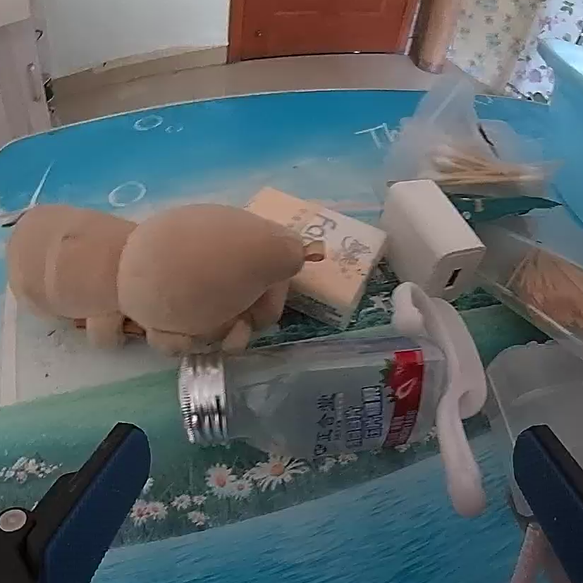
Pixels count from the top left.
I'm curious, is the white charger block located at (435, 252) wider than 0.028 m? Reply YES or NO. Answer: YES
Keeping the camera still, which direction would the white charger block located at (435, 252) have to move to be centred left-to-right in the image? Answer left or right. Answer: left
